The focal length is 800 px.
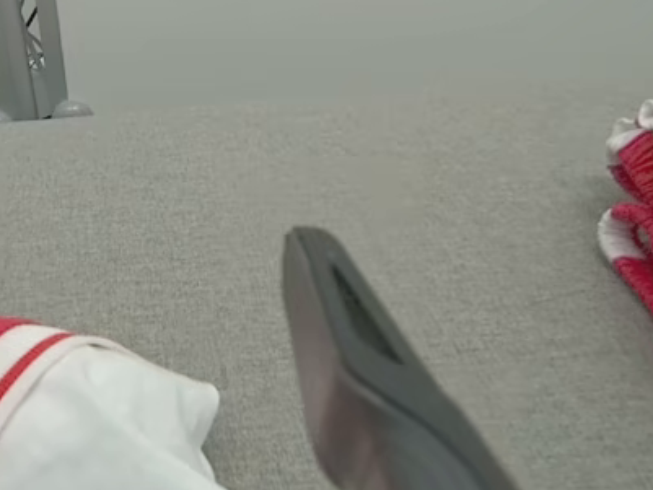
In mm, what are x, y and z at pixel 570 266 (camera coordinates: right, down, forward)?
(82, 7, 314)

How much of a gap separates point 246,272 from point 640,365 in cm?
12.3

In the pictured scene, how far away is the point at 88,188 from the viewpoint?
0.341m

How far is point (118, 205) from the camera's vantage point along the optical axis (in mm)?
329

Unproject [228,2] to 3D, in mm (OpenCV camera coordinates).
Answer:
(-82, -207, 681)

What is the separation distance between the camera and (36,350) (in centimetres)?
19.0

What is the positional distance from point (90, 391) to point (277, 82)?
0.571m

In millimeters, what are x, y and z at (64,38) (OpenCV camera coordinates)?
(-225, -181, 666)

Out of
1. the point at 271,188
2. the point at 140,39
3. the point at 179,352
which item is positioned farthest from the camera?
the point at 140,39

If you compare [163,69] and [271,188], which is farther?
[163,69]

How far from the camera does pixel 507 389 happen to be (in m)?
0.261

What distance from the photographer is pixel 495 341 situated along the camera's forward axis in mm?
277

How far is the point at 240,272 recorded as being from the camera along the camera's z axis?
293mm

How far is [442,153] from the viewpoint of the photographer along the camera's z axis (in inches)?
15.07

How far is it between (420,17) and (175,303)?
516 millimetres

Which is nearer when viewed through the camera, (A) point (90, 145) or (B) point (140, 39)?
(A) point (90, 145)

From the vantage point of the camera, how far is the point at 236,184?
349 mm

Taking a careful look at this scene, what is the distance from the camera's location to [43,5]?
0.646m

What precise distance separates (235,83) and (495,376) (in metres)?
0.509

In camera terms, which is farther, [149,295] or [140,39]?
[140,39]

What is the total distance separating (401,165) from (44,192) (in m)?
0.156

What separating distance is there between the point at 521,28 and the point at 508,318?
0.521 meters

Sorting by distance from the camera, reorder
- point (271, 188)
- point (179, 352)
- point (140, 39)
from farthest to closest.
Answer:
point (140, 39) → point (271, 188) → point (179, 352)
